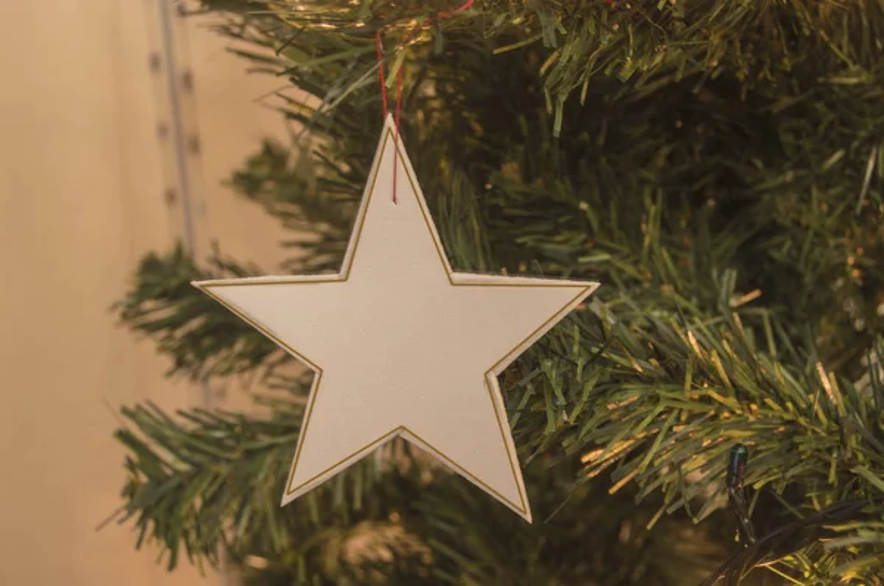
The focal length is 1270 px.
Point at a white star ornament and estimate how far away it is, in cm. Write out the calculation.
Location: (404, 342)
Edge pixels: (345, 256), (528, 519)
Span in the image = sqrt((528 - 345)^2 + (519 - 256)^2) = 320 px
Actual span: about 9.2 cm
Depth = focal length * actual span / span in the image = 1270 * 9.2 / 320 = 36.5 cm
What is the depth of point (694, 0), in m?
0.337
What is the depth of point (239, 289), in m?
0.361
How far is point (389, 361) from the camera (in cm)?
36.6
